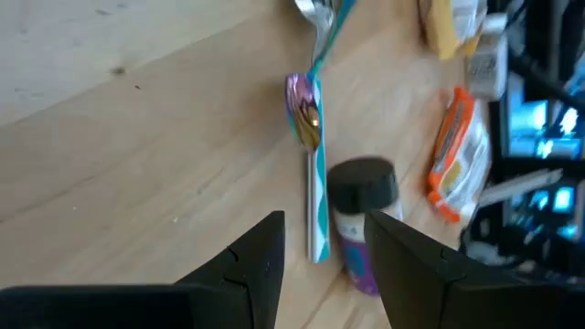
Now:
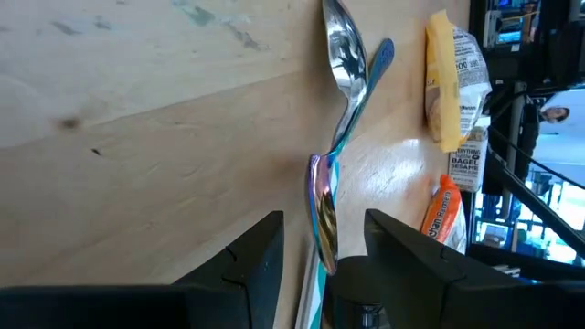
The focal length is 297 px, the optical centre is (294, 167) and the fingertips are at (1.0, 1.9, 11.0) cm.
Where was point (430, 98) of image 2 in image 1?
[425, 9]
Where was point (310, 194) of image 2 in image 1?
[291, 103]
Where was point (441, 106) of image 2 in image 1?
[434, 15]
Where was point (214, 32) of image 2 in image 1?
out of view
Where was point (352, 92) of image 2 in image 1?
[319, 19]
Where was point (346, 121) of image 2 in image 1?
[320, 44]
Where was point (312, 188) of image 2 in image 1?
[291, 100]
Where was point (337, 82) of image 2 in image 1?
[303, 12]
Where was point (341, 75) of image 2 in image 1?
[306, 5]
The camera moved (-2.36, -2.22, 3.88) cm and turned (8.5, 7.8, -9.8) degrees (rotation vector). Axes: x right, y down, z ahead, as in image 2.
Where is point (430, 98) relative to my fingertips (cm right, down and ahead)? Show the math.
Same point in image 1: (425, 9)
Lens distortion: small
Without the rotation = (425, 9) rotated by (-8.5, -7.8, 9.8) degrees = (392, 86)
Disparity in x = 392 − 430 = -38 px
Pixels from centre = 392 − 294 = 98 px
Depth = (focal length × move right − pixels from centre × move ahead) ÷ disparity = (297 × (-2.36) − 98 × 3.88) ÷ (-38) = (-700.92 − 380.24) ÷ (-38) = -1081.16 ÷ (-38) = 28.5 cm
Right of the camera = (x − centre x) × depth ÷ focal length = (430 − 294) × 28.5 ÷ 297 = 13.1 cm
Down from the camera = (y − centre y) × depth ÷ focal length = (98 − 167) × 28.5 ÷ 297 = -6.6 cm
Offset = (right, down, depth) − fingertips = (13.1, -6.6, 28.5) − (1.0, 1.9, 11.0) = (12.1, -8.5, 17.5) cm
Would the fingertips close on that exact spot? no
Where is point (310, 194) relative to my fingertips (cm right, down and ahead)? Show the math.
Same point in image 1: (291, 103)
Lens distortion: small
Without the rotation = (291, 103) rotated by (-8.5, -7.8, 9.8) degrees = (258, 144)
Disparity in x = 258 − 310 = -52 px
Pixels from centre = 258 − 294 = -36 px
Depth = (focal length × move right − pixels from centre × move ahead) ÷ disparity = (297 × (-2.36) − (-36) × 3.88) ÷ (-52) = (-700.92 − (-139.68)) ÷ (-52) = -561.24 ÷ (-52) = 10.8 cm
Right of the camera = (x − centre x) × depth ÷ focal length = (310 − 294) × 10.8 ÷ 297 = 0.6 cm
Down from the camera = (y − centre y) × depth ÷ focal length = (194 − 167) × 10.8 ÷ 297 = 1.0 cm
Offset = (right, down, depth) − fingertips = (0.6, 1.0, 10.8) − (1.0, 1.9, 11.0) = (-0.4, -0.9, -0.2) cm
Would the fingertips close on that exact spot? yes
